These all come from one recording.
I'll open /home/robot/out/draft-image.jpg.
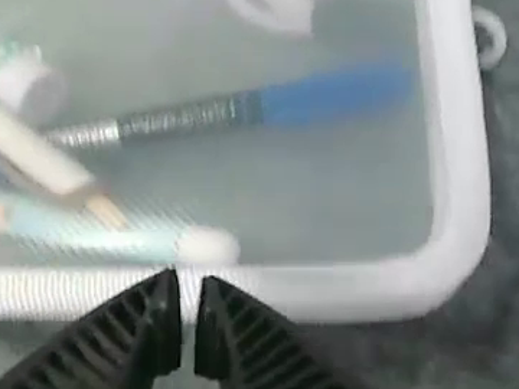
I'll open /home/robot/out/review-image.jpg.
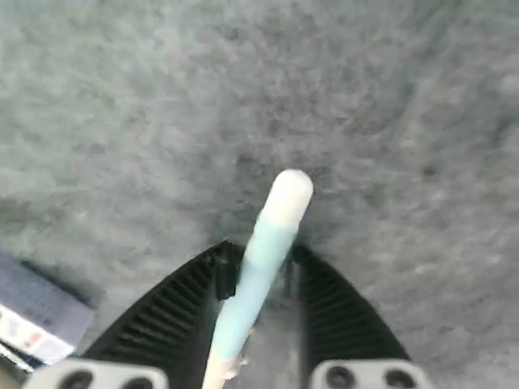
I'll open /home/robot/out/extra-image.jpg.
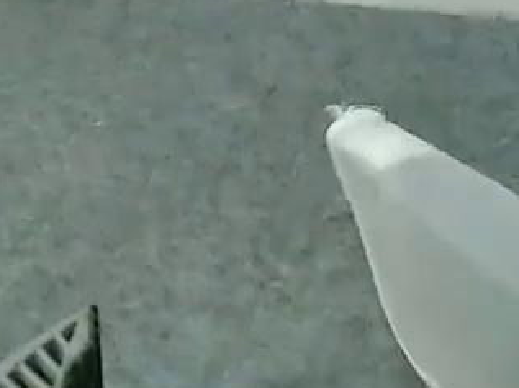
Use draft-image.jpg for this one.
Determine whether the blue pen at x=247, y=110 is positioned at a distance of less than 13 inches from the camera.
yes
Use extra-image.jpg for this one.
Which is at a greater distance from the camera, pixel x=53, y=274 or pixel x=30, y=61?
pixel x=30, y=61
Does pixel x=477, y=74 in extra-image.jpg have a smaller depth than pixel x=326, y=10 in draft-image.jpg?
no
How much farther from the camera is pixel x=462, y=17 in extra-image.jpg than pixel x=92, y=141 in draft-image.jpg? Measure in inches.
13.7
